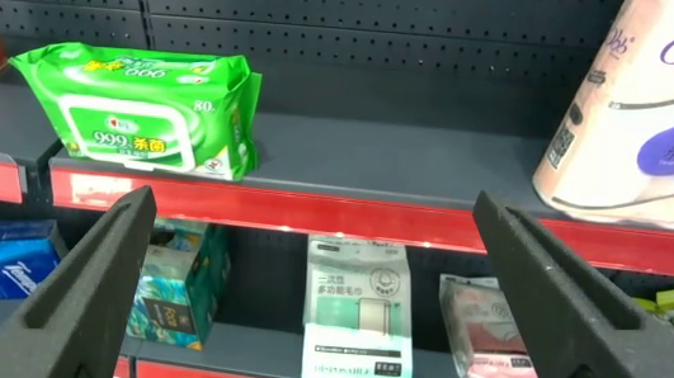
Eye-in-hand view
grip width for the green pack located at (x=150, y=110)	3.9 inches
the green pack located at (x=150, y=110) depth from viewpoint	12.6 inches
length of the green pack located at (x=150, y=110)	6.7 inches
